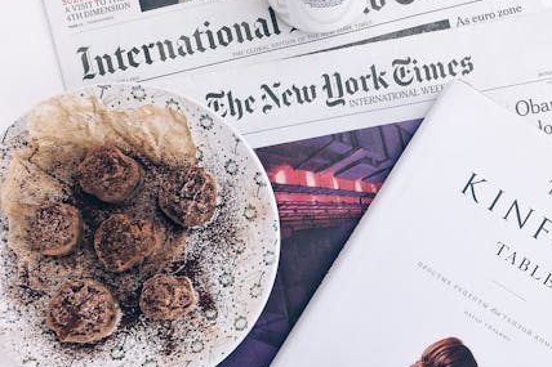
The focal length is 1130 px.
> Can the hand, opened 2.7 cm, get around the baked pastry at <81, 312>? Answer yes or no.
No
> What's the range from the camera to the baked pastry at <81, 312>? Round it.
~72 cm
